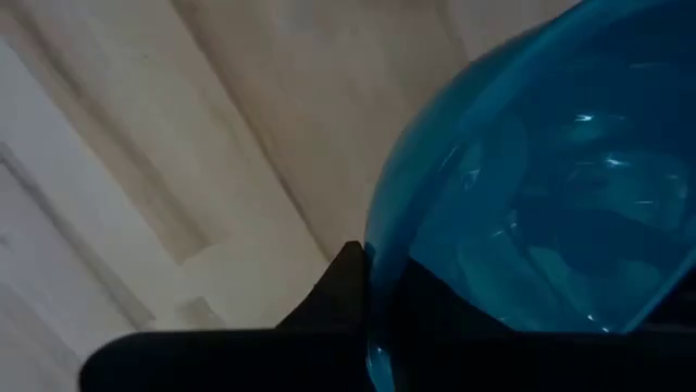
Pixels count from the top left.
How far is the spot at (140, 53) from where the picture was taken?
20.8 cm from the camera.
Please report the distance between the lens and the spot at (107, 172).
It's about 22.9 cm away.
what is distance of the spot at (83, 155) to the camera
Its depth is about 22.4 cm.
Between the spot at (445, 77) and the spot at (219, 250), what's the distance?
It comes to 19.2 cm.
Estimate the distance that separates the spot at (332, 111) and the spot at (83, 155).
They're about 16.3 cm apart.
